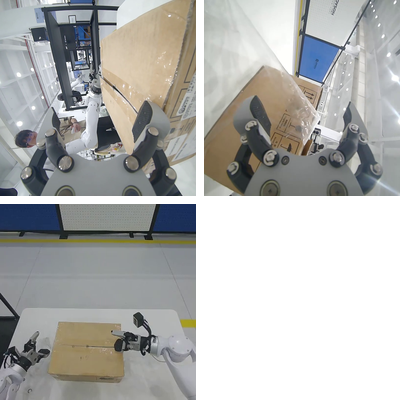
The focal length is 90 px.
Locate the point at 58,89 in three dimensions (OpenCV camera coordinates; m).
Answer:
(-2.682, -0.513, 6.157)

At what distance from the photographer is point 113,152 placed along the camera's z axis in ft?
4.045

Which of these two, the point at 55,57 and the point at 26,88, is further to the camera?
the point at 26,88

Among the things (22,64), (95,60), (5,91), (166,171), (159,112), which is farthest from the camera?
(22,64)

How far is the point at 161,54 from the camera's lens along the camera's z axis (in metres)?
0.077

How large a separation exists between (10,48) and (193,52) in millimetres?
5633

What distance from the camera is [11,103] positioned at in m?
3.366

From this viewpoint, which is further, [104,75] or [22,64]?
[22,64]

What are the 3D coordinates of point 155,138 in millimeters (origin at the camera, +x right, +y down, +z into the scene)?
(46, 33, 68)

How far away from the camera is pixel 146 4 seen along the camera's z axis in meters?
0.261

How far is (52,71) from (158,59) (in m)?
6.686

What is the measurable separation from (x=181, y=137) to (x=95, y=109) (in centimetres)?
44.3

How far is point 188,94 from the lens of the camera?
80 mm

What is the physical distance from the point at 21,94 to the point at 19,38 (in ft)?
8.959

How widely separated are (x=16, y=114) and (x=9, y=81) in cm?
130.6

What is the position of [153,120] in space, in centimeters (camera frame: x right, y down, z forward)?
(4.9, 2.0, 7.6)

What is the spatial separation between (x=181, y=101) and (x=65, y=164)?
115mm

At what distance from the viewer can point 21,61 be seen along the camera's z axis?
4.300 meters

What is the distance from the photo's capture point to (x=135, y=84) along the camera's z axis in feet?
0.410

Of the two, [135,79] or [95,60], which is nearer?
[135,79]

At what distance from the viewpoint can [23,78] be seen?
4318mm

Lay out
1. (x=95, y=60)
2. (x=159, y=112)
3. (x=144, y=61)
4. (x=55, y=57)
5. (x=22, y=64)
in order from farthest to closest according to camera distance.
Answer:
1. (x=22, y=64)
2. (x=95, y=60)
3. (x=55, y=57)
4. (x=144, y=61)
5. (x=159, y=112)

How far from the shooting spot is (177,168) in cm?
24.2
